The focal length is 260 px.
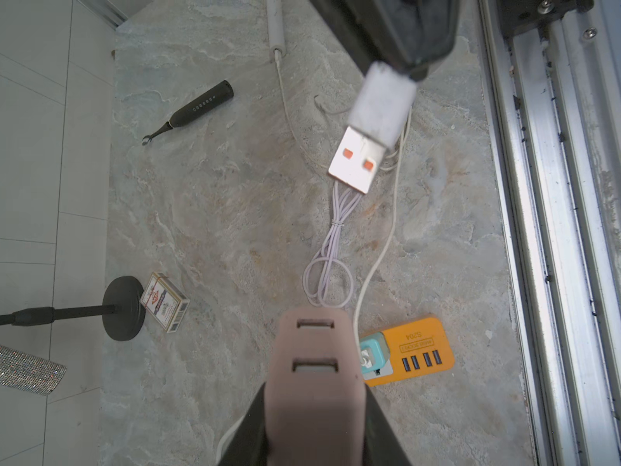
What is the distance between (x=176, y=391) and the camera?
1.366ft

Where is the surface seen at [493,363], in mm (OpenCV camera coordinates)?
(186, 125, 253)

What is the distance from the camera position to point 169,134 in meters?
0.51

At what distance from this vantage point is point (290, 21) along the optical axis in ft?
1.40

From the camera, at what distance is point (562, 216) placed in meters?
0.25

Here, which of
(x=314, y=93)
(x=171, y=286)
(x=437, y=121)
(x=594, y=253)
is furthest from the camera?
(x=171, y=286)

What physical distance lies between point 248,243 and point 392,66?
1.171 feet

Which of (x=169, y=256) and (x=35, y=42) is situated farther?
(x=35, y=42)

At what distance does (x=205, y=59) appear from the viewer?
1.628ft

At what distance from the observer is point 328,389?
0.219 feet

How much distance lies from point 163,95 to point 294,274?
44.2 centimetres

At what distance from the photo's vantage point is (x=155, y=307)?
440mm

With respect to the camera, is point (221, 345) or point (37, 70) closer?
point (221, 345)

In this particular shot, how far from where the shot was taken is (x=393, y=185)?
32.0 centimetres

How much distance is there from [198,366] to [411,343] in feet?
1.07

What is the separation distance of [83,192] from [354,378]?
0.69m

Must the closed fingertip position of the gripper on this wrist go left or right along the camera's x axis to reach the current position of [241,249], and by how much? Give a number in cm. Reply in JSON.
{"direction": "left", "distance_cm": 10.8}

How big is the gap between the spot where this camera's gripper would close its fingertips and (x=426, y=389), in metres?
0.24

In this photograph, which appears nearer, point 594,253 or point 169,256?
point 594,253

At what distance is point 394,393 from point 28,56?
2.639ft

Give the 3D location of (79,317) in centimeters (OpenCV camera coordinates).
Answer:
(-37.8, 12.9, 43.3)

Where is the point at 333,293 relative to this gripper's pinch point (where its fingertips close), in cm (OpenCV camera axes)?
(2.6, 2.0, 23.9)

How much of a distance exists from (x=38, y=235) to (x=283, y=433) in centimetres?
64.3

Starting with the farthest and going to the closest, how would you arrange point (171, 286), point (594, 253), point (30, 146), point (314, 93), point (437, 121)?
point (30, 146)
point (171, 286)
point (314, 93)
point (437, 121)
point (594, 253)

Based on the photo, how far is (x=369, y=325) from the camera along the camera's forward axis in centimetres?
30.8

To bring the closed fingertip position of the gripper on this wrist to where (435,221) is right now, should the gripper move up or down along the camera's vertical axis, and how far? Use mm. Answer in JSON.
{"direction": "up", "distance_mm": 66}

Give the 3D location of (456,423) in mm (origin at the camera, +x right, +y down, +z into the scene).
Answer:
(152, 186, 258)
